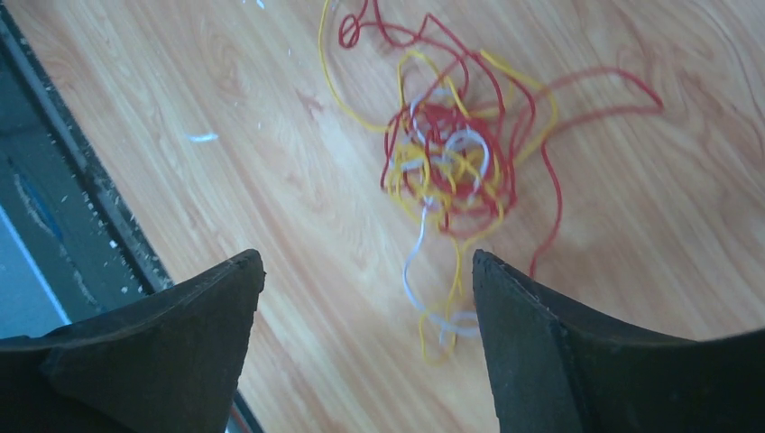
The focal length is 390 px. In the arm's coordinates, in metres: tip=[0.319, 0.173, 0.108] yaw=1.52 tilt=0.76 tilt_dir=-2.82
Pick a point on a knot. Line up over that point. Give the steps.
Knot: at (446, 162)
Where the gripper would land: (423, 216)
Error right in the picture: about 0.013 m
Error up in the picture: about 0.033 m
Picture right, in the arm's axes = (cos(yaw), sin(yaw)) = (cos(1.52), sin(1.52)) = (0.051, 0.999)
Picture up, in the arm's axes = (-sin(yaw), cos(yaw)) = (-0.999, 0.051)
Move = error right * picture right + error up * picture up = 0.013 * (0.051, 0.999) + 0.033 * (-0.999, 0.051) = (-0.032, 0.015) m
New position = tip + move = (0.319, 0.173) + (-0.032, 0.015) = (0.287, 0.188) m
Distance to move = sqrt((-0.032)^2 + 0.015^2) = 0.035 m
Lined up before moving (within 0.02 m)? 0.035 >= 0.02, so no
